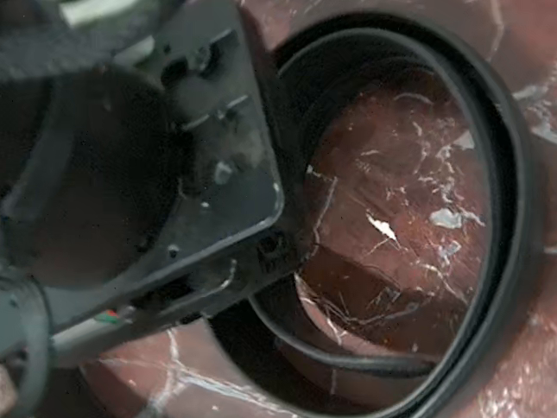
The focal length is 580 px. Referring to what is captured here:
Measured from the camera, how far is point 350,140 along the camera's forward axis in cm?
25.4

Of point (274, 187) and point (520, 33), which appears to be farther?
point (520, 33)

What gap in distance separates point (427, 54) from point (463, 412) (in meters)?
0.118

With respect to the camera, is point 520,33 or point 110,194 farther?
point 520,33

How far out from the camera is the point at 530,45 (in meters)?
0.214

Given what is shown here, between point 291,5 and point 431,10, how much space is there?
0.074 meters

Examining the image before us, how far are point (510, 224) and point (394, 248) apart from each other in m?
0.061

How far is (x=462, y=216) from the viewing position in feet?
0.703

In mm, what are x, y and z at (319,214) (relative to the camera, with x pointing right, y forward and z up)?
(19, 255, -3)

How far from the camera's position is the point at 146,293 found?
0.168m

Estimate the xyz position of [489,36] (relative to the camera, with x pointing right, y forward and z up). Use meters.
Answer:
(0.085, 0.225, 0.064)

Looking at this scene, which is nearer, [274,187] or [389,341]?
[274,187]

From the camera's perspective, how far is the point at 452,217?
0.711 feet

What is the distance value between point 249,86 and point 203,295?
0.054 meters

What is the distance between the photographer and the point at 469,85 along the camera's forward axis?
0.188 metres

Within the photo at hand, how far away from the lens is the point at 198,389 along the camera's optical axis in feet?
0.892

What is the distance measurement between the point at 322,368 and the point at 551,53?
5.72 inches

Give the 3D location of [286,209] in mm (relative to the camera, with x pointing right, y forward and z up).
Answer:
(3, 142, 0)

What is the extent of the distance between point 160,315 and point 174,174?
0.038 m

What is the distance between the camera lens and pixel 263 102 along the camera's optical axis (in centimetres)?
15.4

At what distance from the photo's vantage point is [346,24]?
8.70 inches
